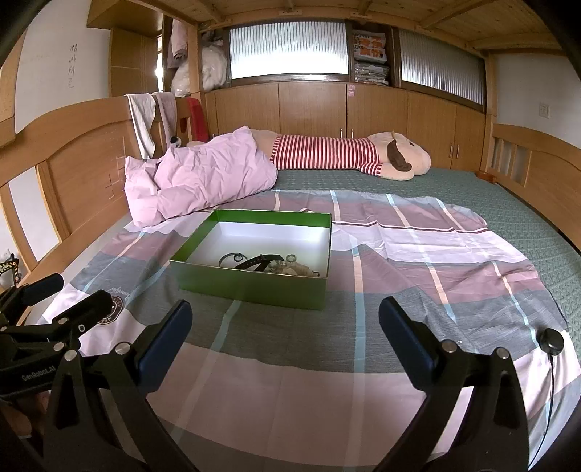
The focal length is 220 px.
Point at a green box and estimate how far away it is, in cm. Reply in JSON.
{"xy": [255, 231], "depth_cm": 53.0}
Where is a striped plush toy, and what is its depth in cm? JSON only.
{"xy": [382, 154], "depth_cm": 94.8}
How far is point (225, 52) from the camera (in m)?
1.001
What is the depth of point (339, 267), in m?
0.439
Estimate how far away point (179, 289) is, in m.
0.395
